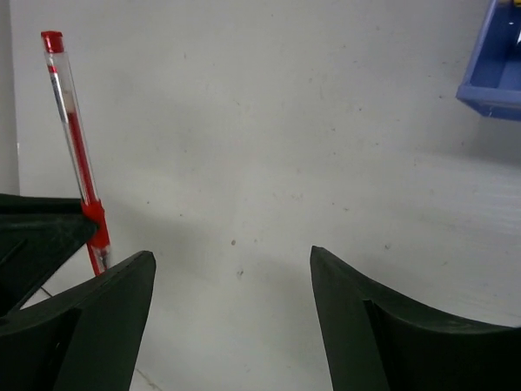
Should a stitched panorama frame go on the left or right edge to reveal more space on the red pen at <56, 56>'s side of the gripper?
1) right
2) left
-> 2
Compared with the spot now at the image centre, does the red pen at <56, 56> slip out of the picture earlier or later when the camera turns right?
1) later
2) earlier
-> 2
